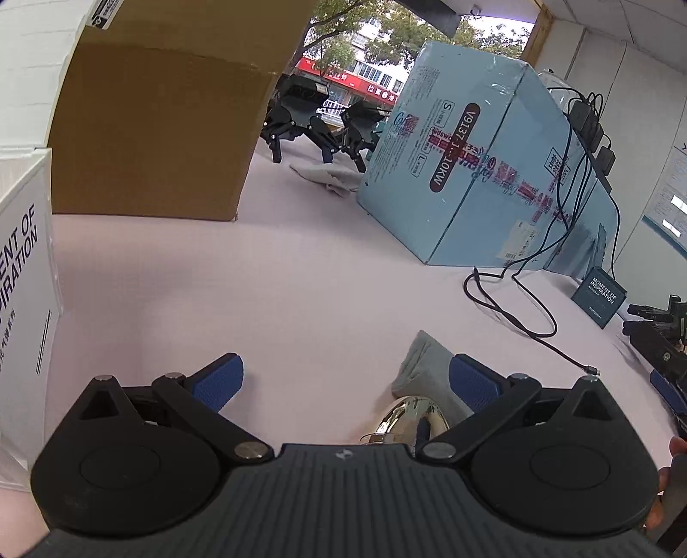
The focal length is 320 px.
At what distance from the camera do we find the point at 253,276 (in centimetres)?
23.6

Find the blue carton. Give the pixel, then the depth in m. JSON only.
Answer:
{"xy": [472, 171], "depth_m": 0.328}

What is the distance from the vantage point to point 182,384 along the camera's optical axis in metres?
0.10

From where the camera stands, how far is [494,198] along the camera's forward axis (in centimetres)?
37.2

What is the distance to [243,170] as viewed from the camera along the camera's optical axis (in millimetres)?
257

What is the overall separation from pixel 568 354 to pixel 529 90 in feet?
1.12

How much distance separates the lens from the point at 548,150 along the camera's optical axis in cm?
37.8

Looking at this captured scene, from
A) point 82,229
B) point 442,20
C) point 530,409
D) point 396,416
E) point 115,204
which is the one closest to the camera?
point 530,409

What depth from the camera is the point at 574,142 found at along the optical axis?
0.41m

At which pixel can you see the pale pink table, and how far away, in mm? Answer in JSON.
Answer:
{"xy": [266, 279], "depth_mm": 240}

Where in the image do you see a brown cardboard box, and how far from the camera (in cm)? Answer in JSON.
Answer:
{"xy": [154, 128], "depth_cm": 19.2}

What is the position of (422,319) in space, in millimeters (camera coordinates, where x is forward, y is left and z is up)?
(280, -69, -35)

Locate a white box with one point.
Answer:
[23, 292]

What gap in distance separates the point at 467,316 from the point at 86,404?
0.33m

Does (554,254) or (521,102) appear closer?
(521,102)

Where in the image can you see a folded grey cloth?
(425, 360)

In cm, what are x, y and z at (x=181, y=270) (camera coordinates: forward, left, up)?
(20.8, 11.5, 0.7)

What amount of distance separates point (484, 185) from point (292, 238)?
228 millimetres

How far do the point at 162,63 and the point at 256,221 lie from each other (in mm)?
182

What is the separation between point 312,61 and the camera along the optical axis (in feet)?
10.32

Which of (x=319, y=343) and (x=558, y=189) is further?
(x=558, y=189)

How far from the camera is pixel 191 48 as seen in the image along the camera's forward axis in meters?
0.17
